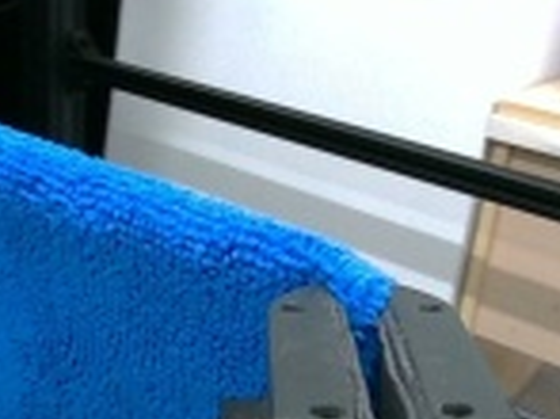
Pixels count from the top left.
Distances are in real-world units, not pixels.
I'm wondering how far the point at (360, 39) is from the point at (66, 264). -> approx. 134.0 cm
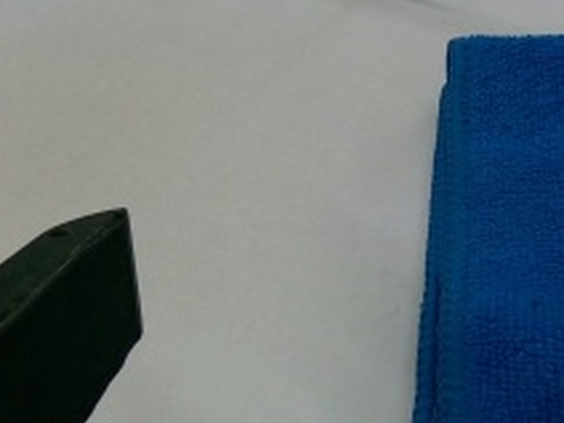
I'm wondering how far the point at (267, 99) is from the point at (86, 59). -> approx. 10.7 cm
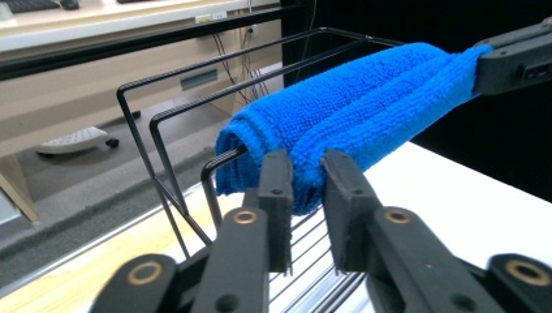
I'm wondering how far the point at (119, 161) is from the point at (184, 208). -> approx. 156.3 cm
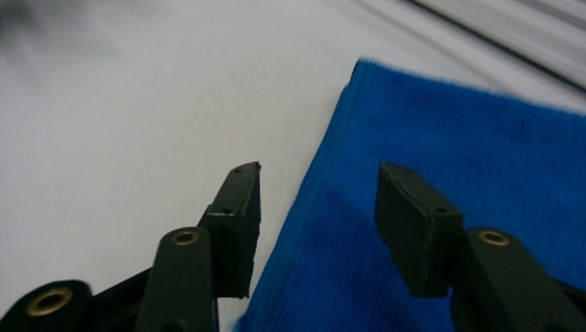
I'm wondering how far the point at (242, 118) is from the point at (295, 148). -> approx. 4.0 cm
